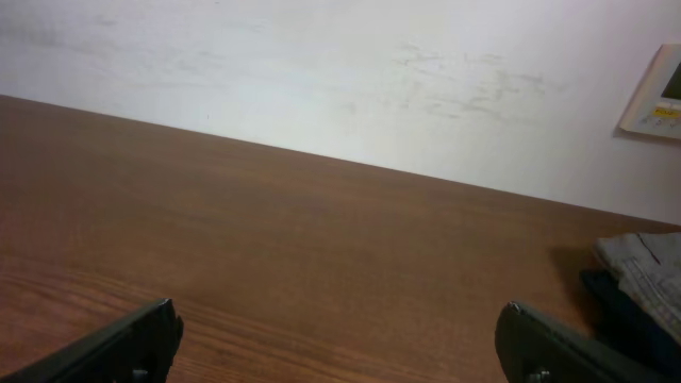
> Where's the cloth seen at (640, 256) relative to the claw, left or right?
right
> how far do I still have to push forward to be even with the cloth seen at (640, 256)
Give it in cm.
22.2cm
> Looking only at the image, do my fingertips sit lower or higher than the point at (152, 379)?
higher
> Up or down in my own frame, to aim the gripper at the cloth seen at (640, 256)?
down
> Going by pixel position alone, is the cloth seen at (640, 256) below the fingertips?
no
